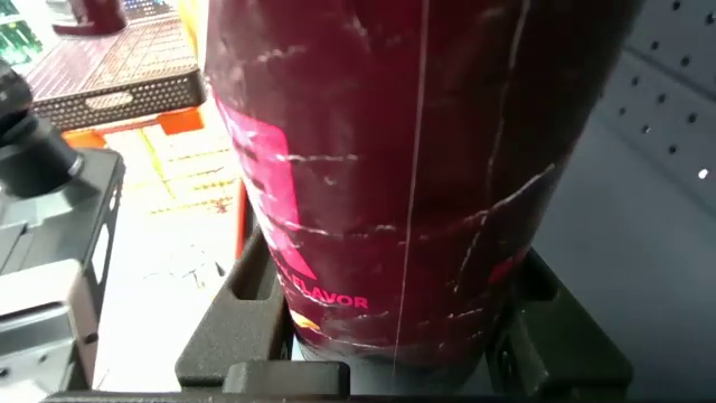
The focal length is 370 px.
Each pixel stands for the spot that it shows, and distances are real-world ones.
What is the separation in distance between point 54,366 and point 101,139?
0.469 m

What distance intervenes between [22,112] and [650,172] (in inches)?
24.68

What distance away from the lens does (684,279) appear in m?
0.213

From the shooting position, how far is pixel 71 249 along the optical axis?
399 millimetres

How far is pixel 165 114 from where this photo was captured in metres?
0.650

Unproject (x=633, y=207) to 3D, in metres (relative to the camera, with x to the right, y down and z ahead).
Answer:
(0.193, 0.006, 0.253)

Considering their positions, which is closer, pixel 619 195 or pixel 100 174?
pixel 619 195

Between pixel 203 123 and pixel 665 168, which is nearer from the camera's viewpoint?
pixel 665 168

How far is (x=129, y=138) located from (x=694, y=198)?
31.13 inches

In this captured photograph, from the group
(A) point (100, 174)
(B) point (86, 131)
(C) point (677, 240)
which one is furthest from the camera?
(B) point (86, 131)

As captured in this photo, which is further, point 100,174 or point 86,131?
point 86,131

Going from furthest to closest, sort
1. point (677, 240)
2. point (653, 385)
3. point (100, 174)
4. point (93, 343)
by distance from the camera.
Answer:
point (100, 174) > point (93, 343) > point (677, 240) > point (653, 385)

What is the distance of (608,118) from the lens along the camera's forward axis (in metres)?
0.306

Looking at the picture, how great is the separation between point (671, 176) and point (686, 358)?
13.4 cm

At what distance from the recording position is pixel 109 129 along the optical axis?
25.59 inches

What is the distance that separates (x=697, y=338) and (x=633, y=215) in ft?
0.282

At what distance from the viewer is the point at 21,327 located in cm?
34.4

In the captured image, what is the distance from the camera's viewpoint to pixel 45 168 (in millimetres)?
435

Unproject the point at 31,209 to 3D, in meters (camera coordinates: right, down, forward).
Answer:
(-0.386, 0.013, 0.435)

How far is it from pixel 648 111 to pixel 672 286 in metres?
0.133

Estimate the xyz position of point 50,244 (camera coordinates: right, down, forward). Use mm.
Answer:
(-338, 50, 404)

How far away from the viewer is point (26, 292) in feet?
1.166

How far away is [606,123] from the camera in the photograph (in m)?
0.308
